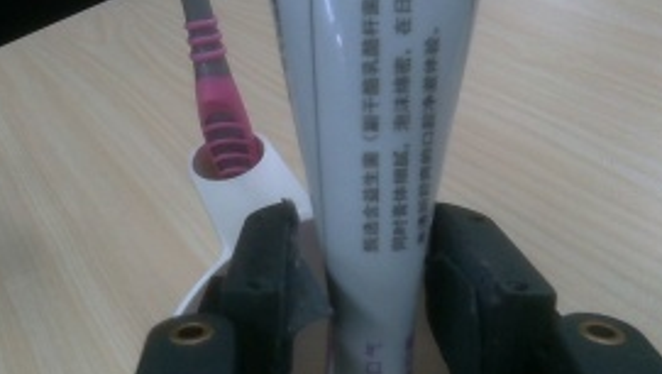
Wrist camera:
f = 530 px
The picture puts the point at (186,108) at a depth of 33.6 cm.
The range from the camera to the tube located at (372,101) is 6.4 cm.
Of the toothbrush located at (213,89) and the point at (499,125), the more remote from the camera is the point at (499,125).
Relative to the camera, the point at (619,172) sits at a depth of 24.9 cm.
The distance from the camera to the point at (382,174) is 6.8 cm.
